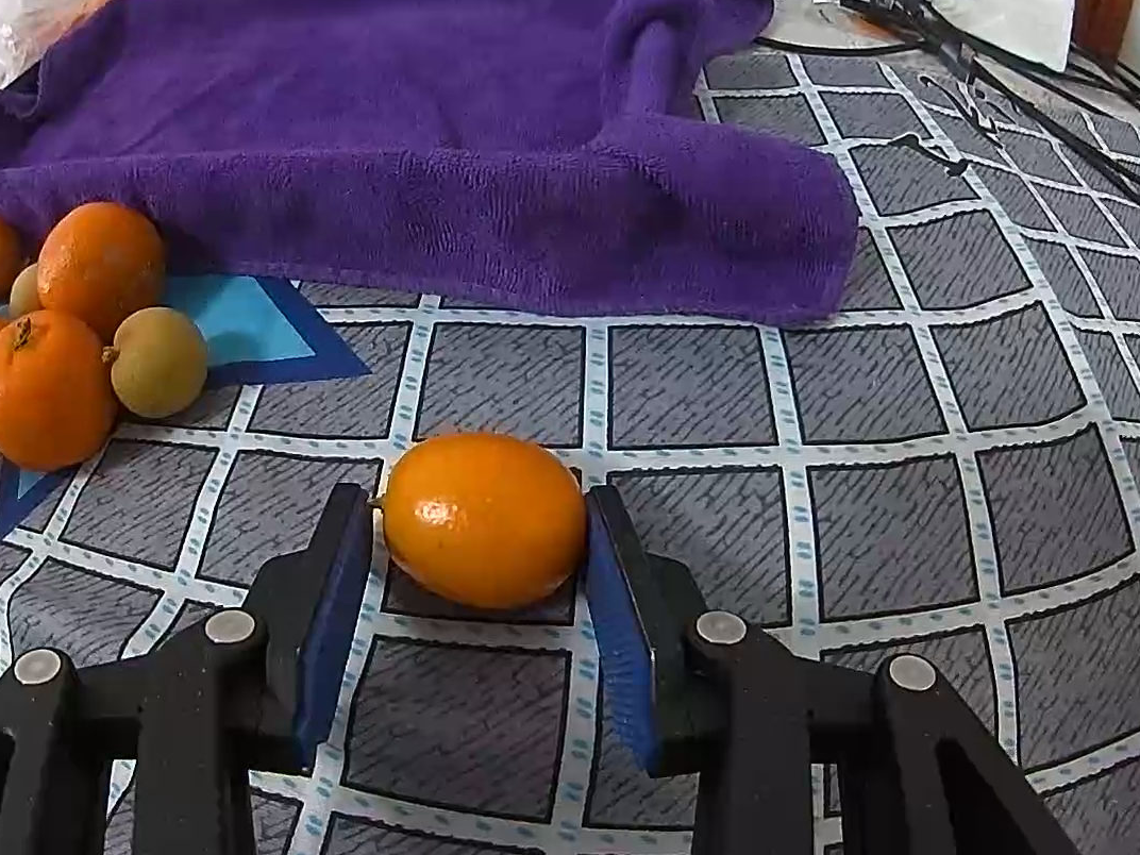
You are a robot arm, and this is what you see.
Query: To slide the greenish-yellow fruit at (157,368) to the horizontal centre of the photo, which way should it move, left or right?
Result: Right.
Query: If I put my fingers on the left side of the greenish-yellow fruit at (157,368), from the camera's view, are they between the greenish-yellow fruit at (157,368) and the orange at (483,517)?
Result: No.
